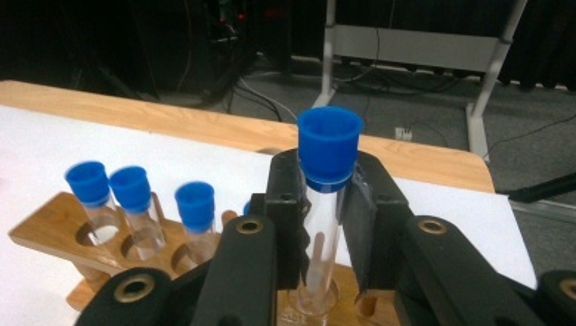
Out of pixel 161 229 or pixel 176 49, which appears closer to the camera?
pixel 161 229

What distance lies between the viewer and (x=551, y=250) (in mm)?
1022

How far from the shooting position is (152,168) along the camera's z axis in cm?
34.8

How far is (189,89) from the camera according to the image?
1601 mm

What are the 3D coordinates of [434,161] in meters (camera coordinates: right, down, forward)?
(0.175, -0.002, 0.380)

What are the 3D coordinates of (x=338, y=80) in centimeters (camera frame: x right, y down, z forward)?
(30.8, -49.8, 192.8)

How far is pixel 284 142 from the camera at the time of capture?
41.7 centimetres

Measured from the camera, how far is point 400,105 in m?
1.707

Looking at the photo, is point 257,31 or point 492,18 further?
point 257,31

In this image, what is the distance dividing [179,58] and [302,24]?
2.853 ft

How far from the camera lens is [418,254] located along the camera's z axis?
0.061 m

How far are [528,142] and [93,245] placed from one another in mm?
1763

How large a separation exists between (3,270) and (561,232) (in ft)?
4.664

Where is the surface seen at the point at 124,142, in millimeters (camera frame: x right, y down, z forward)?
(-198, -25, 388)

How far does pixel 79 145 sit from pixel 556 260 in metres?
1.295

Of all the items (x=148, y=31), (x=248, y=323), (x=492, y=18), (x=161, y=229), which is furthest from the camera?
(x=492, y=18)

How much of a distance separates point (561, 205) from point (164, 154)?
4.438 feet

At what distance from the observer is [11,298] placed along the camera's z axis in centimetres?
23.4

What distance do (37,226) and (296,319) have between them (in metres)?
0.153

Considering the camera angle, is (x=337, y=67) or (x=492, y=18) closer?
(x=492, y=18)

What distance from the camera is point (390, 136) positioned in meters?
1.494

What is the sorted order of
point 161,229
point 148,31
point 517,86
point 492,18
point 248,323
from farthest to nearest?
1. point 517,86
2. point 492,18
3. point 148,31
4. point 161,229
5. point 248,323

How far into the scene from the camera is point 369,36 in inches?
60.11
